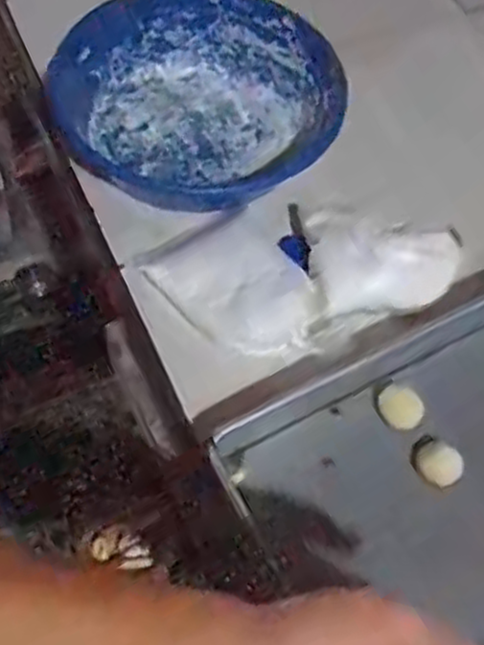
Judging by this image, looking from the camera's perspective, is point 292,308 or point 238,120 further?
point 238,120

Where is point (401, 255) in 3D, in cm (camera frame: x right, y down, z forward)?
(12.9, -5.5, 62.4)

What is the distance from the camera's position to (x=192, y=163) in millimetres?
712

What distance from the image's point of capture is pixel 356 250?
0.624 meters

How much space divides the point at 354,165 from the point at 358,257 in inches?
6.45

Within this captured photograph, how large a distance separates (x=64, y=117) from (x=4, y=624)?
1.545 ft

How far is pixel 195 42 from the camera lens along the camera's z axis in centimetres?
75.0

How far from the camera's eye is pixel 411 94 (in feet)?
2.413

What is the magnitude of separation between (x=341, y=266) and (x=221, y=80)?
0.262m

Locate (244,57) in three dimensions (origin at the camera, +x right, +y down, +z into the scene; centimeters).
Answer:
(0.4, -27.1, 75.2)

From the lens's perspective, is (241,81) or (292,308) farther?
(241,81)

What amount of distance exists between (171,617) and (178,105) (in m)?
0.494

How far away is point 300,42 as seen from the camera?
2.365ft

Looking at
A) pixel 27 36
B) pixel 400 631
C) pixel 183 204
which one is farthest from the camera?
pixel 27 36

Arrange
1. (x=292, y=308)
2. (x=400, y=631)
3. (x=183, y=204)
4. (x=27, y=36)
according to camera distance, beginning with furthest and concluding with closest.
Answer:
(x=27, y=36), (x=183, y=204), (x=292, y=308), (x=400, y=631)

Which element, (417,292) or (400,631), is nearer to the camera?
(400,631)

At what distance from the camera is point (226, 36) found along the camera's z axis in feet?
2.452

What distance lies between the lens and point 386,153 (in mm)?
751

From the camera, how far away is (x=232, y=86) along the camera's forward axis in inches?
29.71

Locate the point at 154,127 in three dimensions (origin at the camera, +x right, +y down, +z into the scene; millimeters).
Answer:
(-85, -190, 721)

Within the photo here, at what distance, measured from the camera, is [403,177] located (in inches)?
29.80

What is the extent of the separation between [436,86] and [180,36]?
0.851ft

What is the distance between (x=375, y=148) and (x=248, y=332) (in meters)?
0.269
